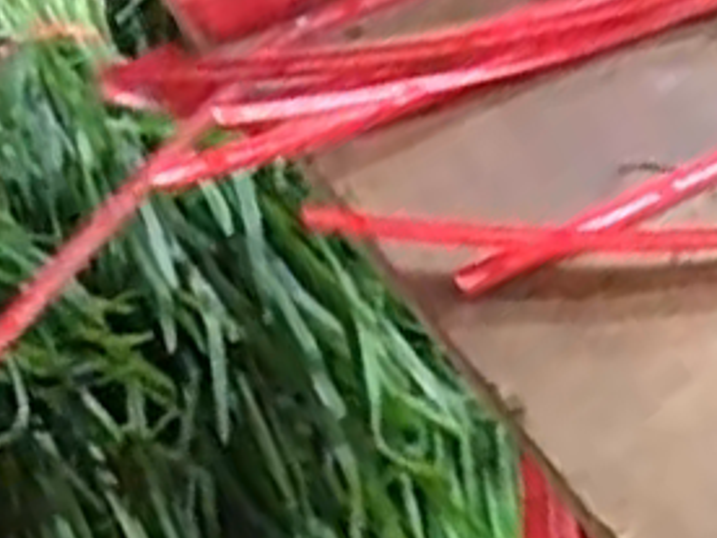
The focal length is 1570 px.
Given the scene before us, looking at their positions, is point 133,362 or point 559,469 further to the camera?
point 133,362

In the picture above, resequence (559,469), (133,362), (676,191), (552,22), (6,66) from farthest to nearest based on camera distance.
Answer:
(6,66) > (133,362) > (552,22) > (676,191) > (559,469)

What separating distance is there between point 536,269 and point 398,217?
49 mm

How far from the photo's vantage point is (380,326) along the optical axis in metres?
0.812

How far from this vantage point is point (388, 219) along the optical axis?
51.3 cm

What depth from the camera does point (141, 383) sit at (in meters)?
0.737

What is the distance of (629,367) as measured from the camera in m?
0.474

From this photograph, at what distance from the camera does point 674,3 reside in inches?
23.26

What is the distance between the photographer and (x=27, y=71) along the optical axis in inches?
37.63

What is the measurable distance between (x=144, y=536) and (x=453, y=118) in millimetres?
289

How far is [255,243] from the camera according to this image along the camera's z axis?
821mm

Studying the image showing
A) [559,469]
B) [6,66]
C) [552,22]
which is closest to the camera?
[559,469]

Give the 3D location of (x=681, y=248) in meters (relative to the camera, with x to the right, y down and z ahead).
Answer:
(0.104, -0.007, 0.500)

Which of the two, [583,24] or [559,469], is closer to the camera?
[559,469]

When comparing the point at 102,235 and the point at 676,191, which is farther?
the point at 102,235

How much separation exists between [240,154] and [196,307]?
248 mm

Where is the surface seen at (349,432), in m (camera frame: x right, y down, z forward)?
(-0.004, 0.082, 0.794)

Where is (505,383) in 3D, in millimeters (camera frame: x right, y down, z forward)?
(45, 35, 479)

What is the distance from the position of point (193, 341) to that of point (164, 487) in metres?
0.072

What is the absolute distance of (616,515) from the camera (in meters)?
0.445

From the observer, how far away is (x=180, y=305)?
771 millimetres

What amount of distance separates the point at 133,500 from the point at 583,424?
34.1cm

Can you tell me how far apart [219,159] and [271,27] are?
8.2 centimetres
